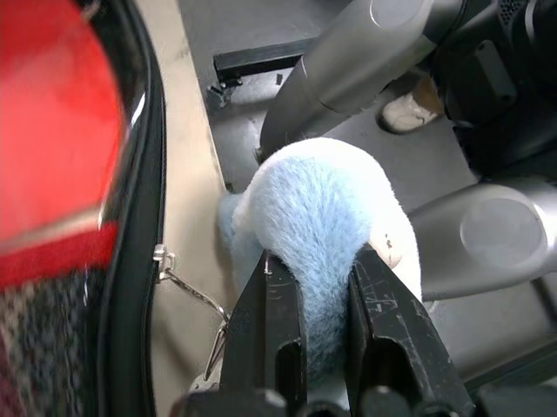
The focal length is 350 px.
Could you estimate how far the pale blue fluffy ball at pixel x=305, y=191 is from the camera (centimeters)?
Around 8.0 cm.
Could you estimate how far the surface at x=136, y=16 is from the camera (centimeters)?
Around 13.7 cm.
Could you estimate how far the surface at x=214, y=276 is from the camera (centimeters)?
Around 13.3 cm.
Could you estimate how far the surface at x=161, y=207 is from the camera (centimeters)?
Around 12.9 cm.
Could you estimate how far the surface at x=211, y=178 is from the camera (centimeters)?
Around 14.9 cm.
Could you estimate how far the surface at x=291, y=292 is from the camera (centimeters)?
Around 6.9 cm.
